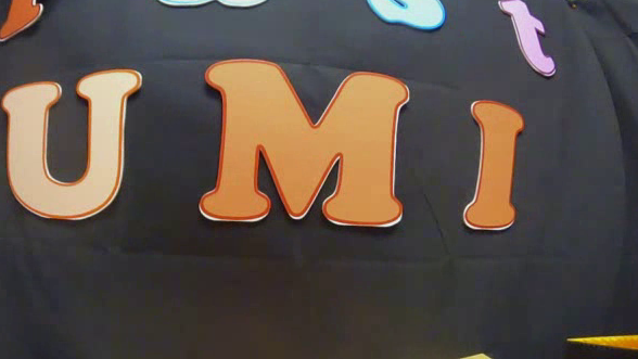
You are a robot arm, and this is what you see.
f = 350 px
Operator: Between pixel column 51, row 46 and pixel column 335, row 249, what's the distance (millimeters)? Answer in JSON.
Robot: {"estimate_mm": 710}
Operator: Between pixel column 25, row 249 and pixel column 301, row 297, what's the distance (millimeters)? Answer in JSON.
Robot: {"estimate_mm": 548}
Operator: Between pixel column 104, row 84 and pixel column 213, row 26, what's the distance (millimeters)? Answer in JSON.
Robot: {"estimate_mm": 226}
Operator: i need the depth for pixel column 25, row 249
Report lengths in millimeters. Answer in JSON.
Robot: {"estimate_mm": 457}
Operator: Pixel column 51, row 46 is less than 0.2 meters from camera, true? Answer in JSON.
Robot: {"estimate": false}
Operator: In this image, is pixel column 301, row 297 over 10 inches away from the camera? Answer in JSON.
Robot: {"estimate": true}
